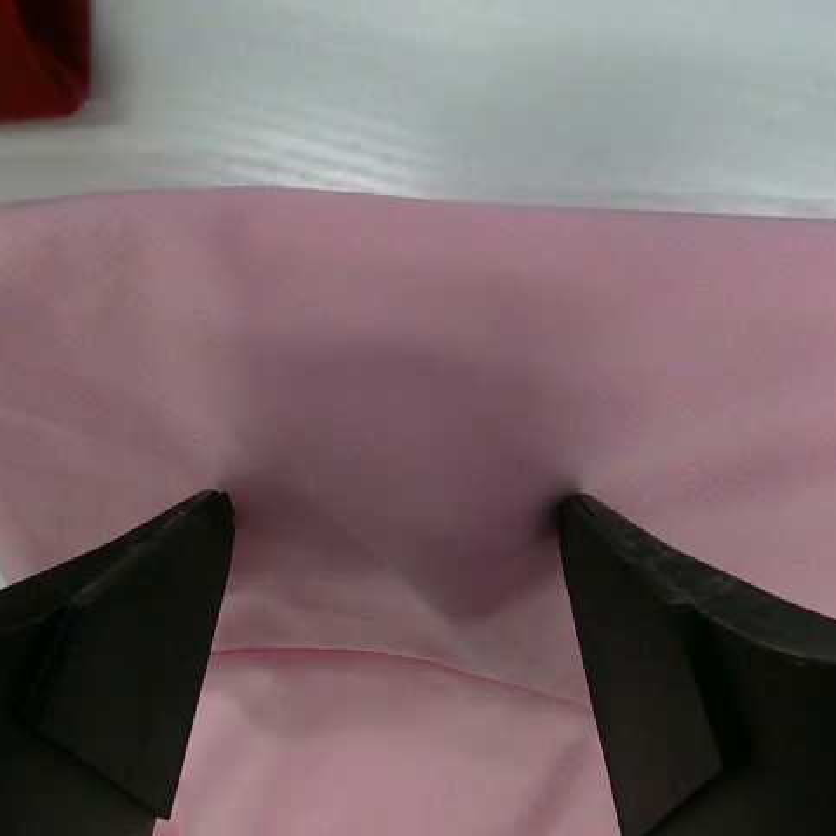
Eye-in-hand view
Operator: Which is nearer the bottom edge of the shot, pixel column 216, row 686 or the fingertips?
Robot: pixel column 216, row 686
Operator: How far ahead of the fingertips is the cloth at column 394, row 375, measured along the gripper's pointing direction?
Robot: 0.5 inches
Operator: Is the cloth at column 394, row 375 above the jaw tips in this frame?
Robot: yes
